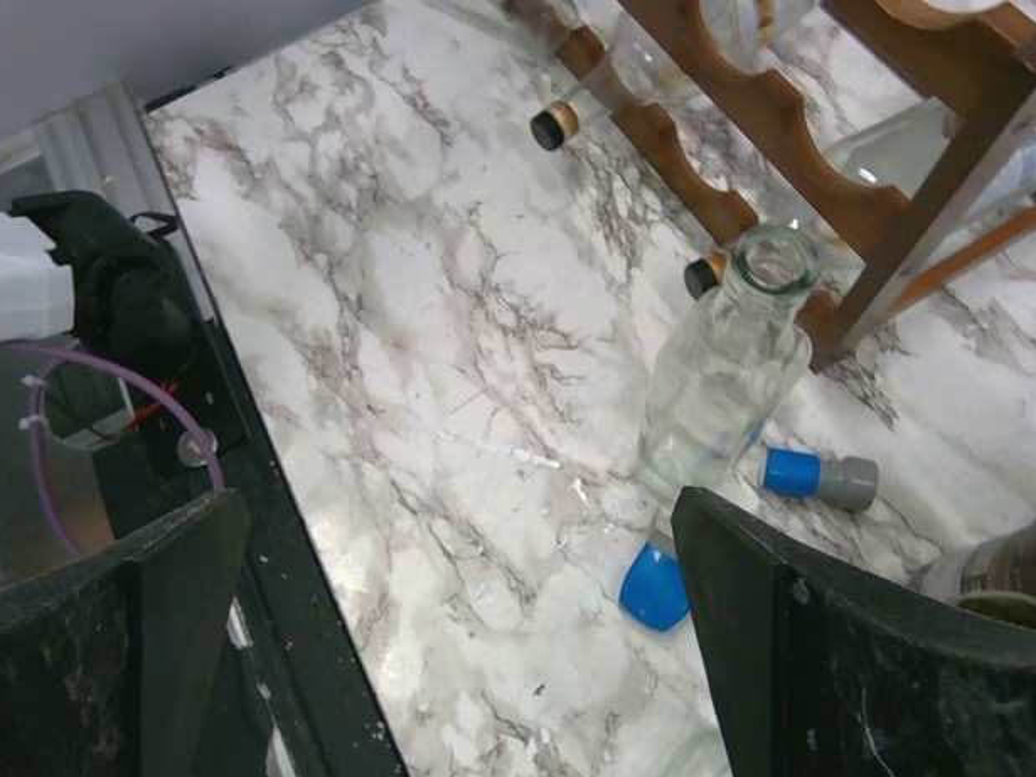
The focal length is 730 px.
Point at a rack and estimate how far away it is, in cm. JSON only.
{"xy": [1001, 66], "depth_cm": 26.3}
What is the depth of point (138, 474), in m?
0.527
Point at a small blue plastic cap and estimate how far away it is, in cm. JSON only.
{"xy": [794, 467], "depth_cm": 45.0}
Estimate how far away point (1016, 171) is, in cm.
45.5
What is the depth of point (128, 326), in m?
0.458
